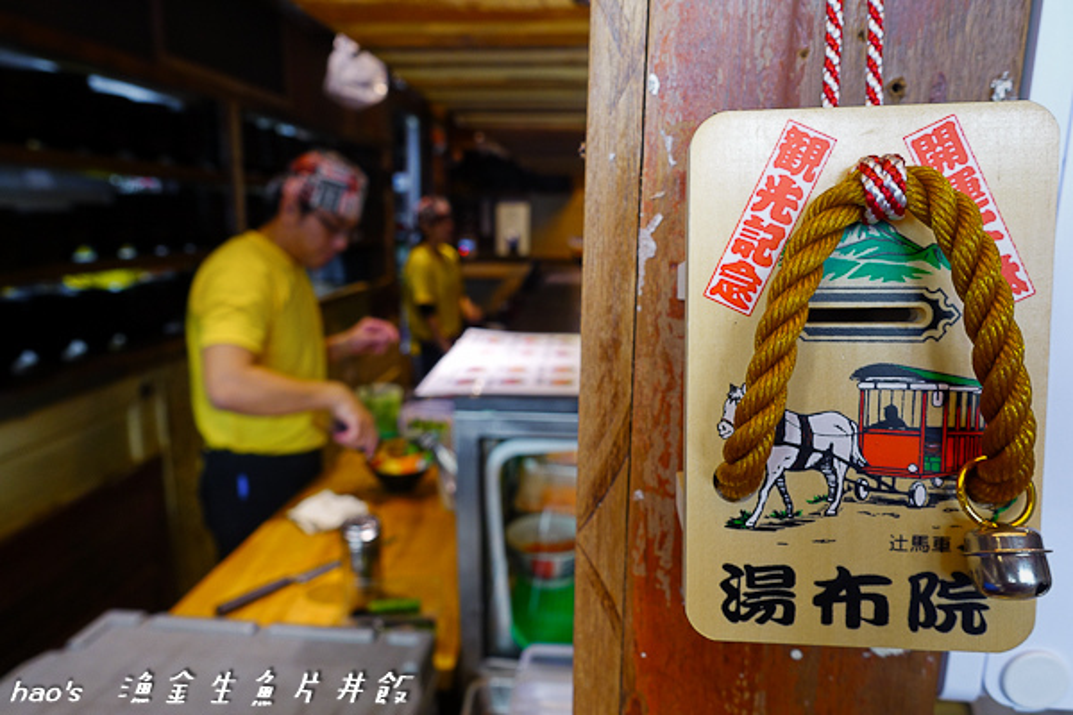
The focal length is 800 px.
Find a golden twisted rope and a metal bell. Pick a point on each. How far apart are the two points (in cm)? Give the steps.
Golden twisted rope: at (979, 328), depth ≈ 22.9 cm
Metal bell: at (1004, 549), depth ≈ 23.2 cm
Offset in the image plane ≈ 6.5 cm
Depth offset = 23.2 − 22.9 = 0.3 cm
Total distance = √(offset in the image plane² + depth offset²) = √(6.5² + 0.3²) = 6.5 cm
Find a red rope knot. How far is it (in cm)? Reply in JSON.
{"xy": [882, 188], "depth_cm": 23.3}
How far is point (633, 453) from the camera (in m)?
0.294
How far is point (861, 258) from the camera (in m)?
0.246
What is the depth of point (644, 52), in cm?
27.6
